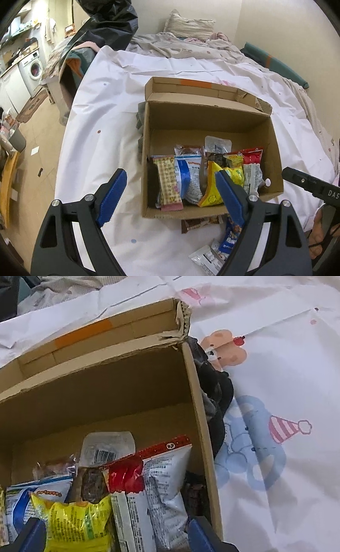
Between pixel (212, 491) and pixel (176, 390), the one lying at greater depth is pixel (176, 390).
Between the open cardboard box located at (202, 430) and pixel (10, 488), the one lying at greater depth is pixel (10, 488).
Between pixel (246, 317) and pixel (56, 525), the one lying at greater depth is pixel (246, 317).
The yellow pack located at (78, 535) lies at roughly 16.6 cm from the camera.
Seen from the camera, pixel (157, 495) lies at a depth of 18.5 cm.
In camera coordinates, pixel (278, 539) has a depth of 18.8 cm.
The distance from the open cardboard box located at (202, 430) to the yellow pack located at (78, 535) is 12.3 cm.
The estimated distance from pixel (176, 390) to pixel (212, 491) is 13.0 cm.
